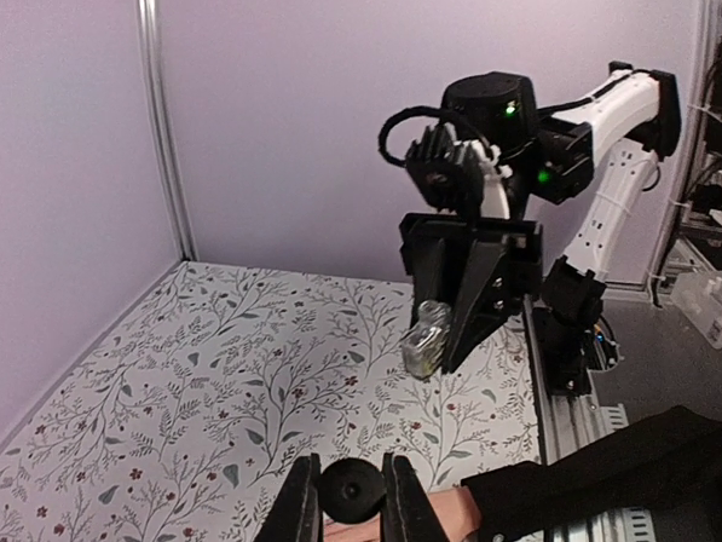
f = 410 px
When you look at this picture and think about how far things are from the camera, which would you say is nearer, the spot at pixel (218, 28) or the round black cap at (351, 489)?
The round black cap at (351, 489) is closest.
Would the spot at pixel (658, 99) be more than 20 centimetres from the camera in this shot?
yes
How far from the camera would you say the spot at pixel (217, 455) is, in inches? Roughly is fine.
It's about 18 inches away.
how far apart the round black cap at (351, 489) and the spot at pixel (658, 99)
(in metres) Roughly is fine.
~0.55 metres
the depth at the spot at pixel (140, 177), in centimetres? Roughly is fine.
The camera is 73 centimetres from the spot at pixel (140, 177).
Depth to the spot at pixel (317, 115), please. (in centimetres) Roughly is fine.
I'd say 70 centimetres.
